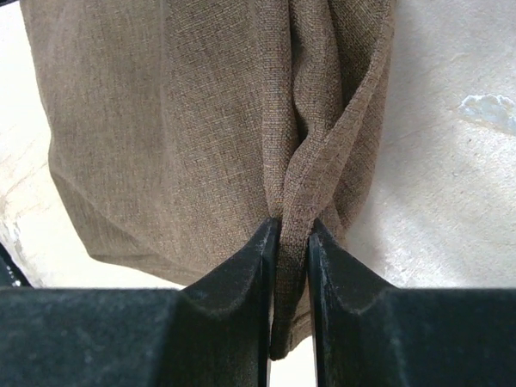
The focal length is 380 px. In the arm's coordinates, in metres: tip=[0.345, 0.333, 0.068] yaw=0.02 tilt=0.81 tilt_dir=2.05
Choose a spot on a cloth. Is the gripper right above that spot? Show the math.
Cloth: pixel (211, 75)
Where the gripper would land: (336, 198)
Offset right in the picture ≈ -0.044 m
Offset up in the picture ≈ 0.061 m
Picture right, in the arm's axes = (cos(yaw), sin(yaw)) = (cos(0.02), sin(0.02)) = (1.000, 0.020)
Picture up, in the arm's axes = (-sin(yaw), cos(yaw)) = (-0.020, 1.000)
Move = offset right × picture right + offset up × picture up = -0.044 × (1.000, 0.020) + 0.061 × (-0.020, 1.000) = (-0.045, 0.060) m
New position = tip + move = (0.345, 0.333) + (-0.045, 0.060) = (0.300, 0.393) m
Distance to move = √((-0.045)² + 0.060²) = 0.075 m
Lined up (within 0.02 m)? 0.075 ≥ 0.02, so no
